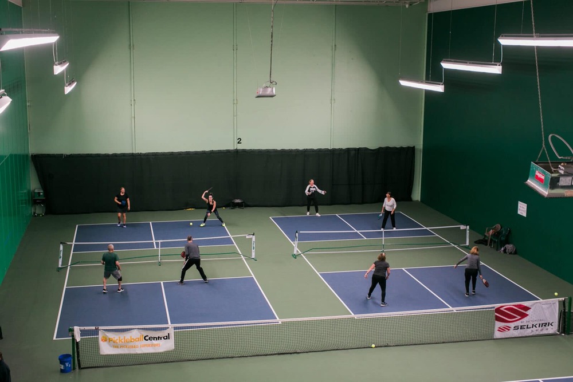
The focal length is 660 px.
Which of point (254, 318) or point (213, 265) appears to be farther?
point (213, 265)

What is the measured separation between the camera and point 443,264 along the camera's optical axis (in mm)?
19734

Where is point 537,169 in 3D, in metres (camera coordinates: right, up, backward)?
(4.40, 0.37, -11.59)

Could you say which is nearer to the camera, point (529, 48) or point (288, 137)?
point (529, 48)

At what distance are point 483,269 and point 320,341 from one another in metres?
7.47

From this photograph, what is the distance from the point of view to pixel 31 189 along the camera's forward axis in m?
24.5

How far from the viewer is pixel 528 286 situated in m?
17.9

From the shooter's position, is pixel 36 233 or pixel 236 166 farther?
pixel 236 166

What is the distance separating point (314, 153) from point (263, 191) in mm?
2541

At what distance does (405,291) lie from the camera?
1738 cm

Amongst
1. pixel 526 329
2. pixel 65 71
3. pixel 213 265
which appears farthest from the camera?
pixel 65 71

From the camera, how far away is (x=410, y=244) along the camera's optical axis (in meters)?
21.6

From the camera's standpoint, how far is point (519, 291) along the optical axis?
57.6 feet

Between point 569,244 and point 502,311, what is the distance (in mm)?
5184

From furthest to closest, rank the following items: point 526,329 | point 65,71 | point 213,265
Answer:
point 65,71, point 213,265, point 526,329

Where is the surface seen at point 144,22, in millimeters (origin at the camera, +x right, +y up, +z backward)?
(-5312, 6306, -24703)

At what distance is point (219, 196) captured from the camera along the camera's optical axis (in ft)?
86.8

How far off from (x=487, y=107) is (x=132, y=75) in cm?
1293

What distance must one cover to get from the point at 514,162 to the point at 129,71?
1415cm

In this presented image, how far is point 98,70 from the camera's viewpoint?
24.6m

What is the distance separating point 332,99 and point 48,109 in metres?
10.9

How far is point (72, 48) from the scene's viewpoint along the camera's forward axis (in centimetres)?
2419

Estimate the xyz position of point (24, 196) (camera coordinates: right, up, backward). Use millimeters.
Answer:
(-8939, -176, -22578)
